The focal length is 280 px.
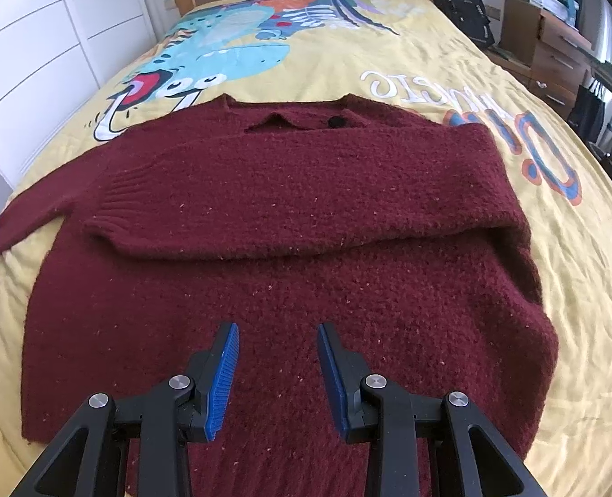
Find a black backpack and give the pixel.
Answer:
(464, 7)

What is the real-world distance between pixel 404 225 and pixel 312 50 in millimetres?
533

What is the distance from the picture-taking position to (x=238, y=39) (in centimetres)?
65.7

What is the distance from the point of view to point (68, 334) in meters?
0.171

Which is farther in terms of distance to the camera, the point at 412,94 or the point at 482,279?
the point at 412,94

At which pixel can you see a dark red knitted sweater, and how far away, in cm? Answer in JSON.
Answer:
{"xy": [284, 228], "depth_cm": 21.2}

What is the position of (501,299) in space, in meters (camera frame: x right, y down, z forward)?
(0.142, 0.035, 0.160)

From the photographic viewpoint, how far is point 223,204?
0.232 metres

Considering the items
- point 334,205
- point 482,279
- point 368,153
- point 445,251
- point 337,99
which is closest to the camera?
point 482,279

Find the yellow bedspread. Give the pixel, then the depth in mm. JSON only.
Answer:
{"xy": [441, 69], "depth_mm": 454}

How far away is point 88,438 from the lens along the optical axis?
0.132 ft

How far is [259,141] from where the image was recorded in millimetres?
277

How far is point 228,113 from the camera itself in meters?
0.316

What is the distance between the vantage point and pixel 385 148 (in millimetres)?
258

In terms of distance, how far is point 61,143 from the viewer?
430 millimetres

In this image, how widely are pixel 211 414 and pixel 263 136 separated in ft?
0.900

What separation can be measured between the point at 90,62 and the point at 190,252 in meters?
1.487

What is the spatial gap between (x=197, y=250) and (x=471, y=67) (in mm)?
755

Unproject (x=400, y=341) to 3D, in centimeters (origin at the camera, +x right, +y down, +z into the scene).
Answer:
(6.1, 5.8, 16.1)

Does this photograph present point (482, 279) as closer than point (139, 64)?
Yes
